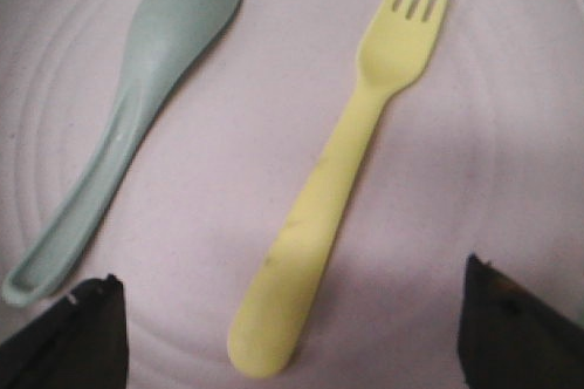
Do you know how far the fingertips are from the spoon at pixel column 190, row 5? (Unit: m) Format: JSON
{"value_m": 0.142}
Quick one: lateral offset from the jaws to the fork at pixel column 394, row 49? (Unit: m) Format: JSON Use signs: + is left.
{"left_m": -0.040}
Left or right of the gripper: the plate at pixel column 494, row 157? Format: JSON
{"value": "right"}
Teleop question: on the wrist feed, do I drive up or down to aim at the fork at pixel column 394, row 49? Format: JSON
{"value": "up"}
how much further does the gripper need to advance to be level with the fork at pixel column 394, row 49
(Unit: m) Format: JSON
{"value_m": 0.118}
